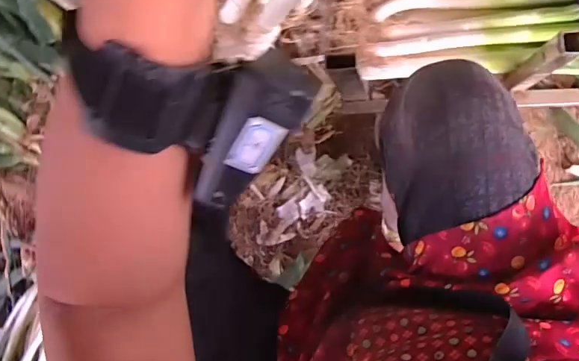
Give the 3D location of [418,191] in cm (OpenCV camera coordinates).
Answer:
(11.7, 1.1, 40.8)

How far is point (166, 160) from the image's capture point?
18.3 cm

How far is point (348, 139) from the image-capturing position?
0.866 metres

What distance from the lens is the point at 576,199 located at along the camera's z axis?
2.575 ft

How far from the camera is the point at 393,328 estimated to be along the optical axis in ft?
1.301

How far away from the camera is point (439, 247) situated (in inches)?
16.40

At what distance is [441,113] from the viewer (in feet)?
1.210

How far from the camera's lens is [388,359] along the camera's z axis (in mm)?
356

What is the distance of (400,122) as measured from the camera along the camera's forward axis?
1.352ft

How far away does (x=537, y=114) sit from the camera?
77.7cm
